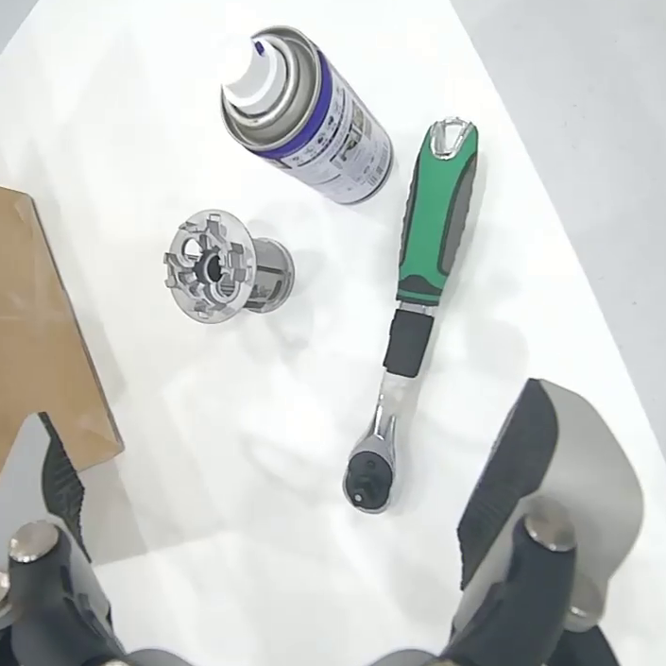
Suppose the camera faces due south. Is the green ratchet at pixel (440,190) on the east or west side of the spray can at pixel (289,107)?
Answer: west
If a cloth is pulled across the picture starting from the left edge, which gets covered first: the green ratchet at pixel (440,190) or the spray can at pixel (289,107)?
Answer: the spray can
